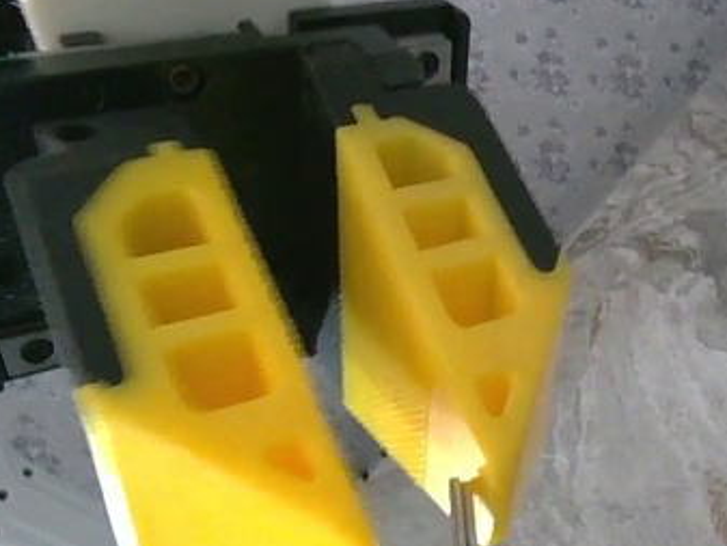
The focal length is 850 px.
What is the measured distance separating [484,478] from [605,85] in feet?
2.55

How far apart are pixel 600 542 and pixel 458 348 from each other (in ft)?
1.53

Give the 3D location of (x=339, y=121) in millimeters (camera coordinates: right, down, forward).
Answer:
(-3, -24, 137)

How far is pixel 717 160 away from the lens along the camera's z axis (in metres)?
0.68

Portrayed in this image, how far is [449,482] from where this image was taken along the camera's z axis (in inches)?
4.19

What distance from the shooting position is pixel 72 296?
110mm

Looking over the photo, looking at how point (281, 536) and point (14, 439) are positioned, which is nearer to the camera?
point (281, 536)

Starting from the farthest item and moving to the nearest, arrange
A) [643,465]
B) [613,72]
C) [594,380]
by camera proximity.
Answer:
[613,72] → [594,380] → [643,465]

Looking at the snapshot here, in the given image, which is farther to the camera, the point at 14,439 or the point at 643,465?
the point at 14,439

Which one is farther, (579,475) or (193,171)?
(579,475)

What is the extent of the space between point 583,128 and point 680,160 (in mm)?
126

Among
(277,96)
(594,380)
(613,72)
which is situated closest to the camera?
(277,96)

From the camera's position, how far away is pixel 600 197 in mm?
845

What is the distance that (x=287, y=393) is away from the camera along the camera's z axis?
0.10 meters

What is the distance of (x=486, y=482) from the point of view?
3.99 inches

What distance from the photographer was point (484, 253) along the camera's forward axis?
0.396 ft

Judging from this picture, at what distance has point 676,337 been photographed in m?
0.59

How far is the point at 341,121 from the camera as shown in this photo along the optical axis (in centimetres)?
13.7

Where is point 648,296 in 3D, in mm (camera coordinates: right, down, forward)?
(223, 18, 639)

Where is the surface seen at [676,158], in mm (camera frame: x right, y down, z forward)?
(278, -102, 725)

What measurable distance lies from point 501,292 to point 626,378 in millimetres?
516

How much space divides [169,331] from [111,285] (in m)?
0.01

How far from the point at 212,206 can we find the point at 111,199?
0.045ft
